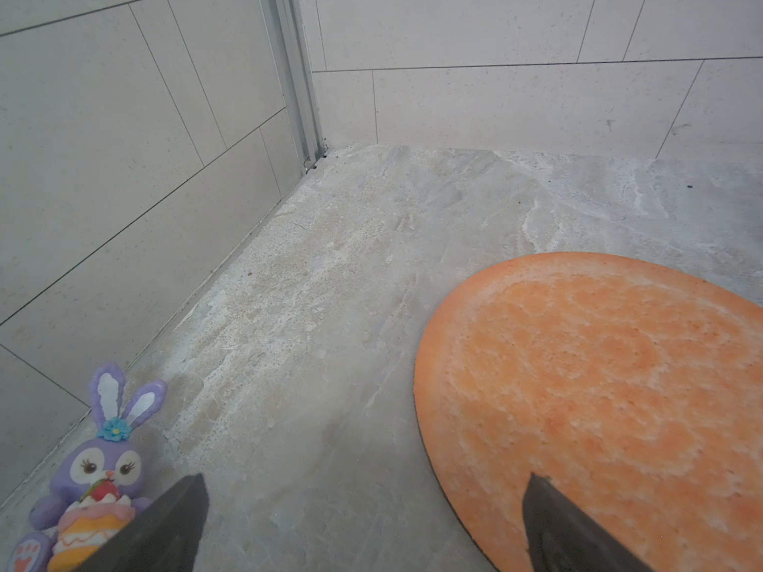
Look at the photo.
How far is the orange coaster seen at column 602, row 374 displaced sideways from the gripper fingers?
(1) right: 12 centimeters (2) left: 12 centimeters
1
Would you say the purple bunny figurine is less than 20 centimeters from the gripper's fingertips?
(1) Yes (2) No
1
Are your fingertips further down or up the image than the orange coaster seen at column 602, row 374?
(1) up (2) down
2
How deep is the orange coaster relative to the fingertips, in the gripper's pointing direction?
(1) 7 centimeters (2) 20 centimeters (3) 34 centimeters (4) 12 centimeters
1
